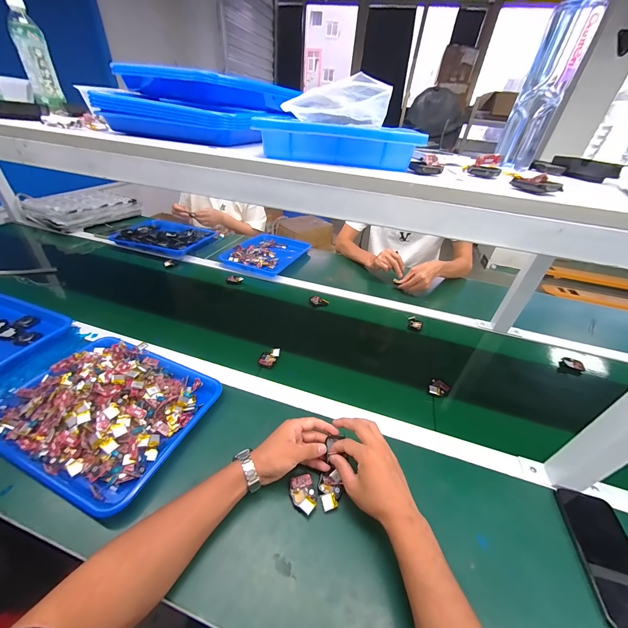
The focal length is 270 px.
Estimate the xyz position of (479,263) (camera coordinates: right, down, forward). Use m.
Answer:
(1.473, -0.447, 2.434)

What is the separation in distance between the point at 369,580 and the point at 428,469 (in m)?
0.19

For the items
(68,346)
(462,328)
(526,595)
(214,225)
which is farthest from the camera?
(214,225)

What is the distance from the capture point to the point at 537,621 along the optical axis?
1.078 feet

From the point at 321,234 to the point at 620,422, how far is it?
2.47 m

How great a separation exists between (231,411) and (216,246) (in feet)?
2.57

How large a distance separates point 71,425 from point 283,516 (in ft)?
1.19

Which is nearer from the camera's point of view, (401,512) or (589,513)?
(401,512)

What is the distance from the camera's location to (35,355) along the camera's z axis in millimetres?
575

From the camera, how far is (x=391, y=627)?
31.2 cm

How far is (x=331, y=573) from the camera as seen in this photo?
34.6cm

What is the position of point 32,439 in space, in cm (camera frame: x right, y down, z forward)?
(-44.2, 19.8, 42.9)

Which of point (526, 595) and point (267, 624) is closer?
point (267, 624)

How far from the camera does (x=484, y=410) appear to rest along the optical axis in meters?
0.59

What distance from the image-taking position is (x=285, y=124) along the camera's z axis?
333 mm

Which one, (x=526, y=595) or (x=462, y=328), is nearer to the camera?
(x=526, y=595)

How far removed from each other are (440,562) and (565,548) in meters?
0.22

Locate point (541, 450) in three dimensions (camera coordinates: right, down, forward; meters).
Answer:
(0.401, 0.242, 0.483)

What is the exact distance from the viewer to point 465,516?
416mm

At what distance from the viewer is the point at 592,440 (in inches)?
15.77

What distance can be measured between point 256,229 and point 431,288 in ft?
2.67

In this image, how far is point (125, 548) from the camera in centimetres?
30.2

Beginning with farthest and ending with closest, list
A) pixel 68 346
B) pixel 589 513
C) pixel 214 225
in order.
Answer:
pixel 214 225
pixel 68 346
pixel 589 513
